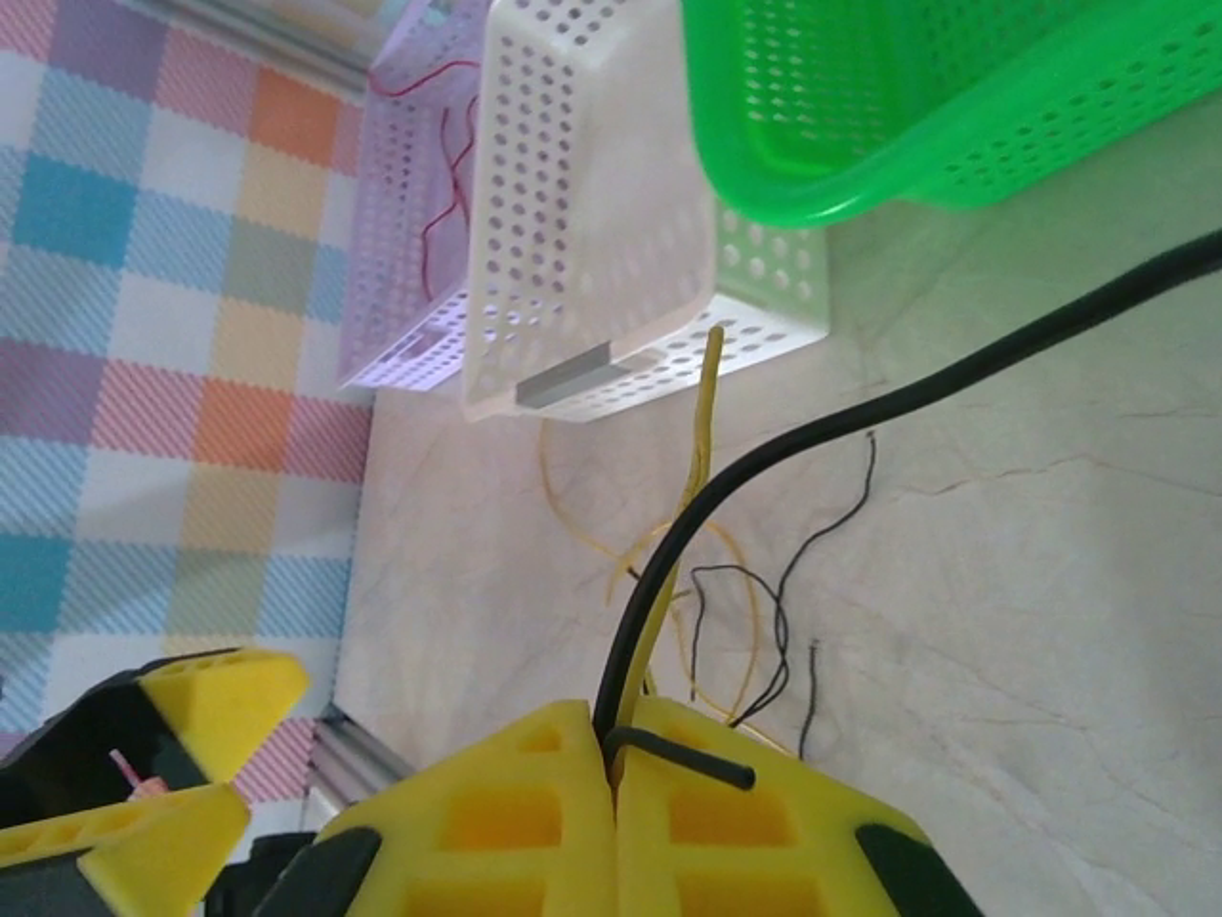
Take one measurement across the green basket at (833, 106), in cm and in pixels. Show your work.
Physical size ~ 14.9 cm
Opposite edges: (694, 112), (1169, 112)
Size in pixels = 1169 - 694 = 475 px
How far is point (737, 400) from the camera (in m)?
0.375
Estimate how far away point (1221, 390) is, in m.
0.217
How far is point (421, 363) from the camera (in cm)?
61.1
